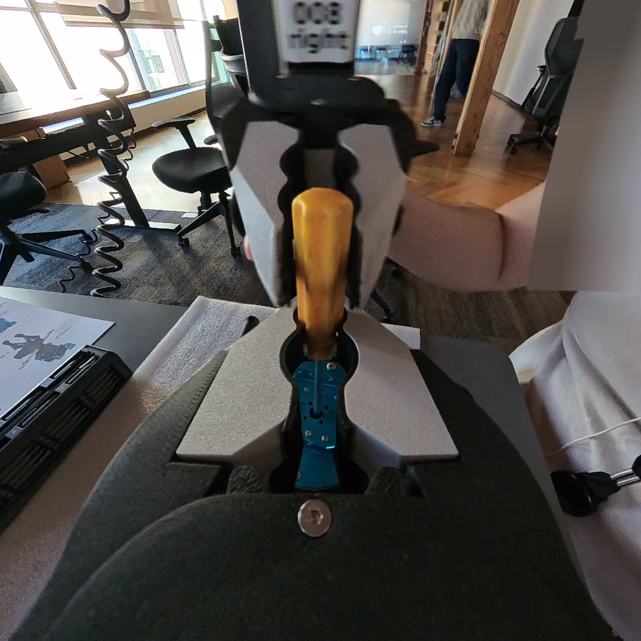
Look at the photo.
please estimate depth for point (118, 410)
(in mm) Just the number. 261
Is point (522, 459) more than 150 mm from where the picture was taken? No
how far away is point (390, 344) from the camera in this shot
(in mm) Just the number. 98
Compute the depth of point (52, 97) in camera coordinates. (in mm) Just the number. 1348
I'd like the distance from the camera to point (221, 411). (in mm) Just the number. 75
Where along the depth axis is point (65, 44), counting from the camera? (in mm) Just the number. 3141
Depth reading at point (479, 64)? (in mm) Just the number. 2503
